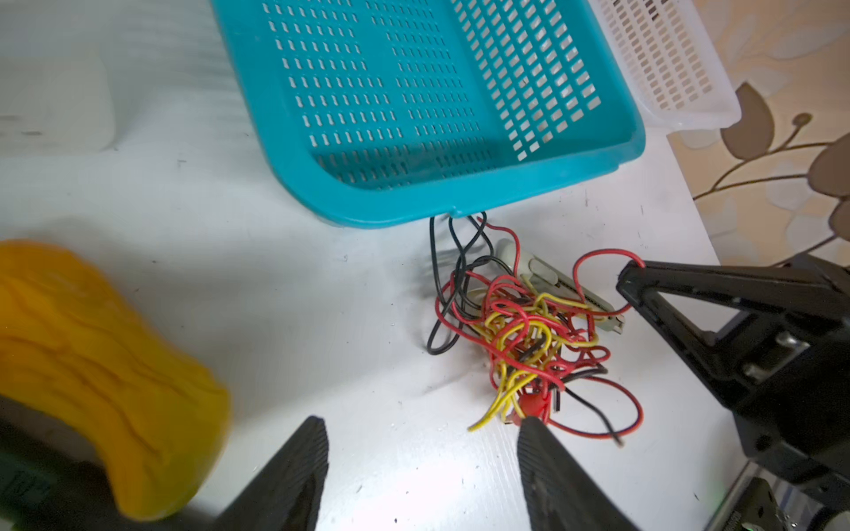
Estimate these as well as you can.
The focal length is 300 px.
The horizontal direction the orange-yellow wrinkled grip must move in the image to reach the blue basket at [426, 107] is right.
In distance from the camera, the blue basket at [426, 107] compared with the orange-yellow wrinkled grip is farther.
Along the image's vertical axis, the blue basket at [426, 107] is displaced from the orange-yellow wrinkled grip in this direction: up.
